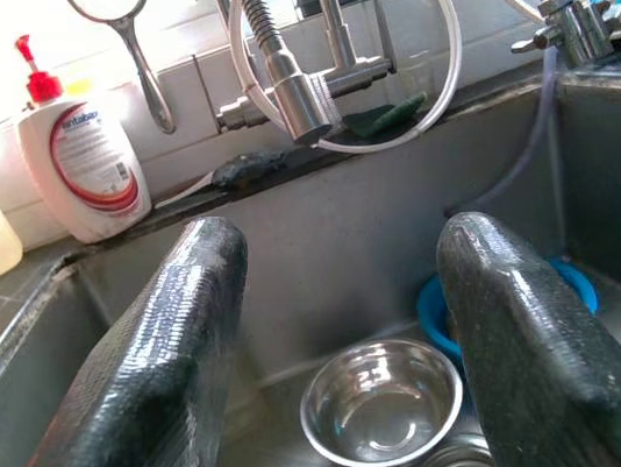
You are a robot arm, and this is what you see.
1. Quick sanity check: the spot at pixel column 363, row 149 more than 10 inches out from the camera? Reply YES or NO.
YES.
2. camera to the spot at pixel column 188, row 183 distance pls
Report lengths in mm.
Around 489 millimetres.
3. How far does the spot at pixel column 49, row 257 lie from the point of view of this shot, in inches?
Around 17.4 inches.
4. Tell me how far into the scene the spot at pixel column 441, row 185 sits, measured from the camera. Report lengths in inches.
Around 18.9 inches.
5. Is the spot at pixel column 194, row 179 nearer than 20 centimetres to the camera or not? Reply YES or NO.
NO.
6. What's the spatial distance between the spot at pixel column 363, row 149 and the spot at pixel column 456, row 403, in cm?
Around 23.5 centimetres.
